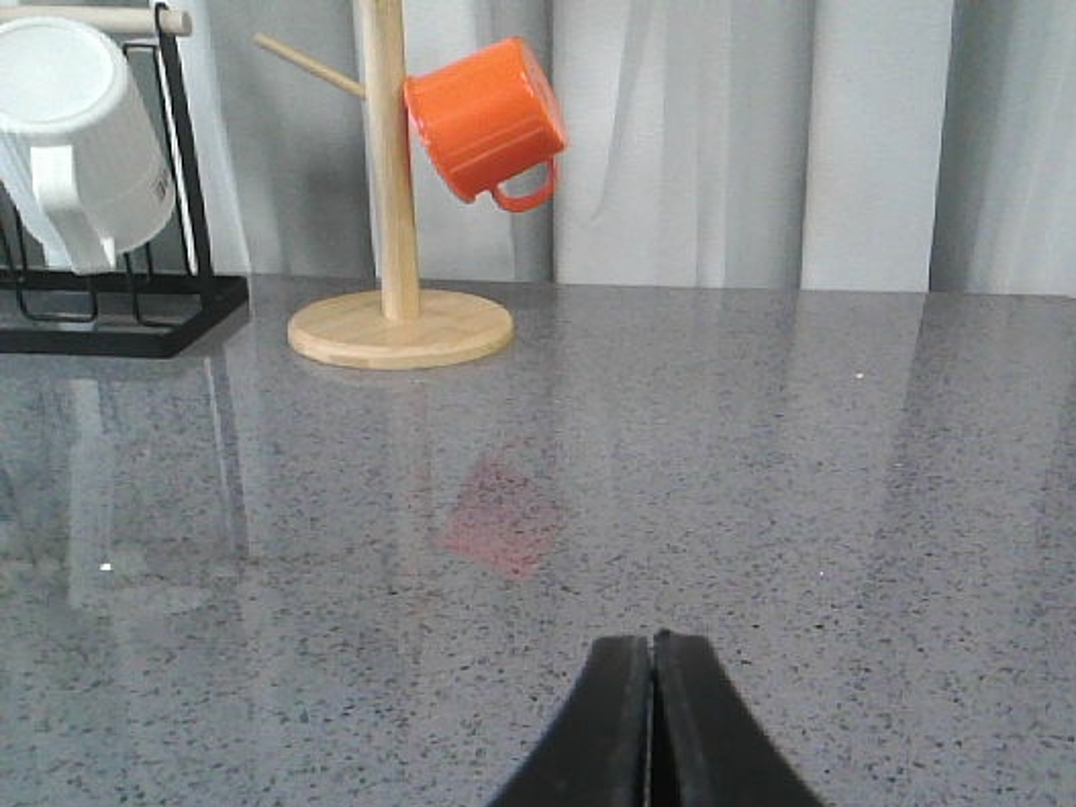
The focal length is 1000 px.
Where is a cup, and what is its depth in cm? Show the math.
Pixel: (486, 117)
Opposite edges: (463, 58), (524, 210)
Size in the image = sqrt((524 - 463)**2 + (210 - 58)**2) = 164 px
Real size ~ 8.9 cm
Depth = focal length * real size / size in the image = 1000 * 8.9 / 164 = 54.3 cm
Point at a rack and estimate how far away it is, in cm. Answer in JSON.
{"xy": [143, 307], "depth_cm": 61.5}
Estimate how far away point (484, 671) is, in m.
0.311
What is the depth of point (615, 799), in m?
0.079
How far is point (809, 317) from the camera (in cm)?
67.2
